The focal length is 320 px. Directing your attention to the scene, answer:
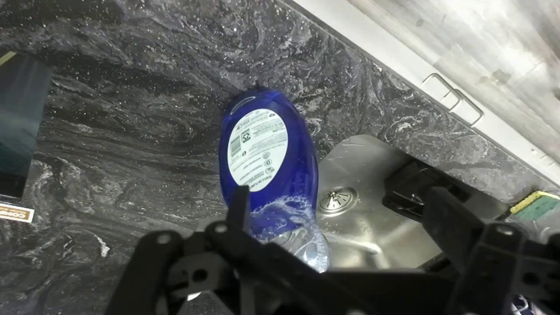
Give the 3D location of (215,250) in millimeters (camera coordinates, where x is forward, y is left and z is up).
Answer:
(108, 22, -31)

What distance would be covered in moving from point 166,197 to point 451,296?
1.581ft

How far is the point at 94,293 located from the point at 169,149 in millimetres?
432

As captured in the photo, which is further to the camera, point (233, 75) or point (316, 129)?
point (316, 129)

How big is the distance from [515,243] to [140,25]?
349 mm

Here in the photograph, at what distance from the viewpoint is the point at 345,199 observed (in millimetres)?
837

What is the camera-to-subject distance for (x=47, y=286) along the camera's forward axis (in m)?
0.610

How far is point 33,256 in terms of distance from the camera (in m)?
0.548

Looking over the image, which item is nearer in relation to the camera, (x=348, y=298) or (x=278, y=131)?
(x=348, y=298)

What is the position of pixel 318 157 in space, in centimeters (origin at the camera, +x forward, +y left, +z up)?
(49.5, -5.9, 0.2)

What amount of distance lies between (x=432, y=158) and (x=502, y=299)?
514mm

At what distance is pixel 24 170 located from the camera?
0.428 metres

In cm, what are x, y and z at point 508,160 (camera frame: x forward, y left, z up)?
(58.7, -41.6, -0.4)

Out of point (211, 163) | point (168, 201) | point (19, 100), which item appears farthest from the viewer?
point (168, 201)

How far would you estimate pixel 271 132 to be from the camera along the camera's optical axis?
1.061 ft

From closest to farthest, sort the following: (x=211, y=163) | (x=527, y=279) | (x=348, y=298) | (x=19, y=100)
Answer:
(x=348, y=298) < (x=527, y=279) < (x=19, y=100) < (x=211, y=163)

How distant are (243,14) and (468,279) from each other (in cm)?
31.8

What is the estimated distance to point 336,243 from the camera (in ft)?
3.007

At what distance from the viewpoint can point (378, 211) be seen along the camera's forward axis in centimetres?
89.3

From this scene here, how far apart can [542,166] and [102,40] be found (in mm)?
781

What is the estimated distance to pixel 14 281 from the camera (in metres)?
0.582

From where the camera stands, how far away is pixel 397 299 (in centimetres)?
8.5

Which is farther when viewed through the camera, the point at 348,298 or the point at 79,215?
the point at 79,215
